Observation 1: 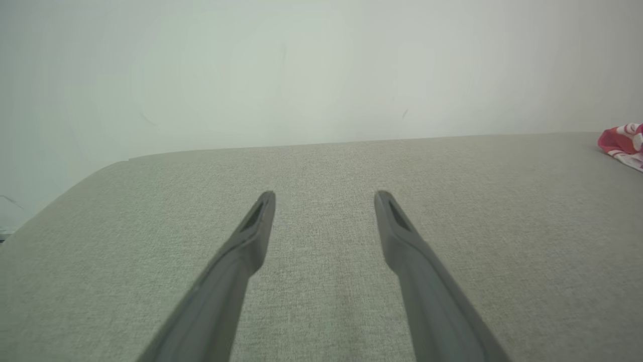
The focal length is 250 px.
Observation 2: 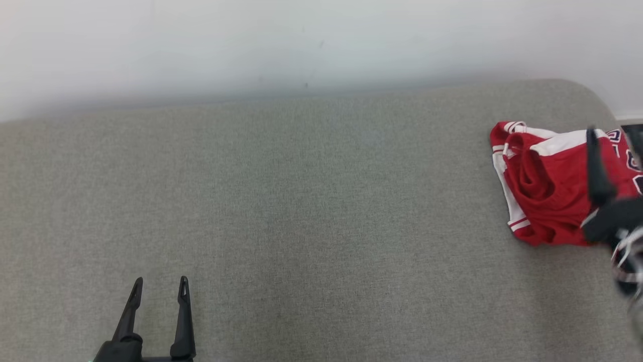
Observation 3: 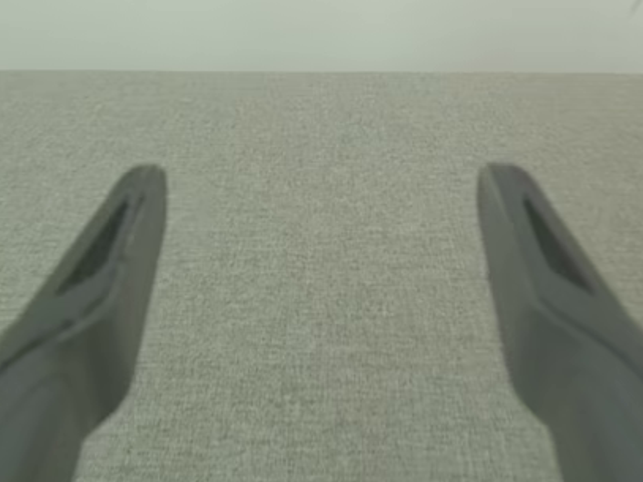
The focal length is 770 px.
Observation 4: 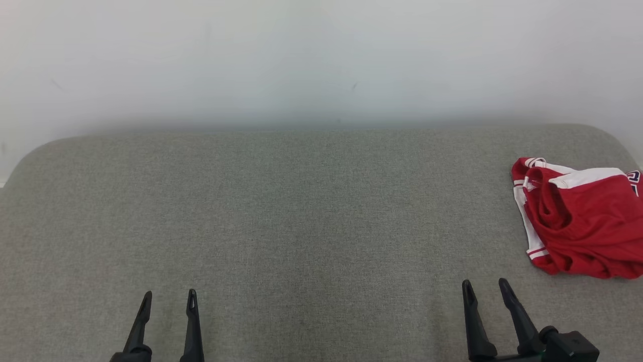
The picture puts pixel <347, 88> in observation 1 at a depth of 548 mm.
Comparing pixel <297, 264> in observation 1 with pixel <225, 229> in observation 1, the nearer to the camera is pixel <297, 264> in observation 1.
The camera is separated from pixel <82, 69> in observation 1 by 489 mm.
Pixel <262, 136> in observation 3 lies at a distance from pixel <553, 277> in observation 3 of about 306 mm.
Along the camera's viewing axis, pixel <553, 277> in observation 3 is 95 mm out.
